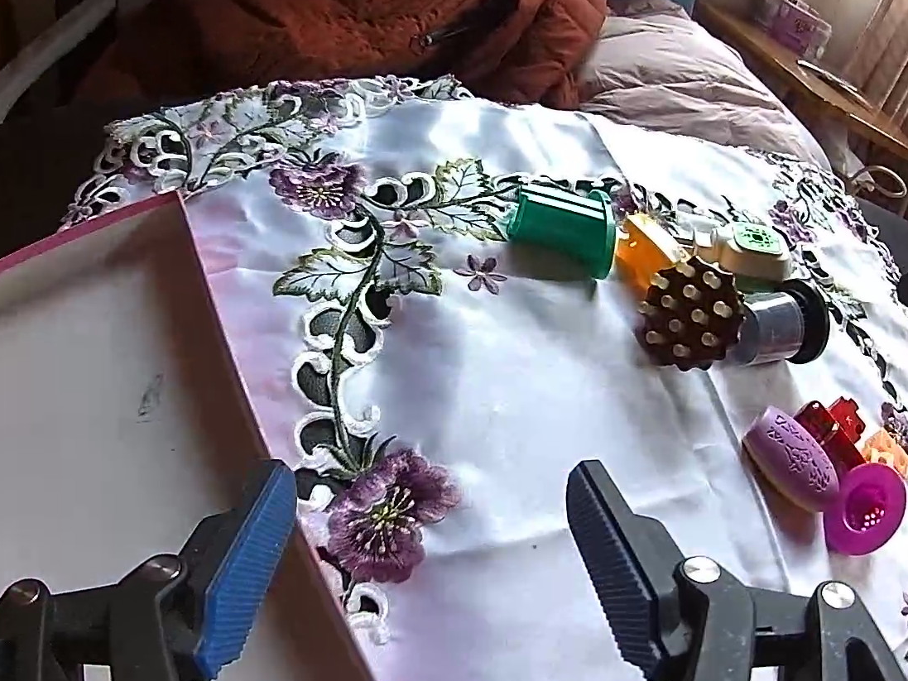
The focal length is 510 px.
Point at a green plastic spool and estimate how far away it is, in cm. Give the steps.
Pixel: (563, 221)
Endpoints: (516, 206), (616, 241)
Span in the image = sqrt((616 - 516)^2 + (241 - 206)^2) = 106 px
Actual span: about 6.3 cm
Distance = focal length * actual span / span in the image = 510 * 6.3 / 106 = 30.3 cm
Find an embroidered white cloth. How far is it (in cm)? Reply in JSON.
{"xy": [434, 366], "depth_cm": 24.9}
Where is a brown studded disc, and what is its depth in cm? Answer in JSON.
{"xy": [691, 310], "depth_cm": 25.8}
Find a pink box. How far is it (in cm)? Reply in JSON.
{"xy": [79, 419], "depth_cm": 20.2}
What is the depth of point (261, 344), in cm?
24.1
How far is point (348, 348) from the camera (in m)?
0.253
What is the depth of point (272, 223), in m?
0.289
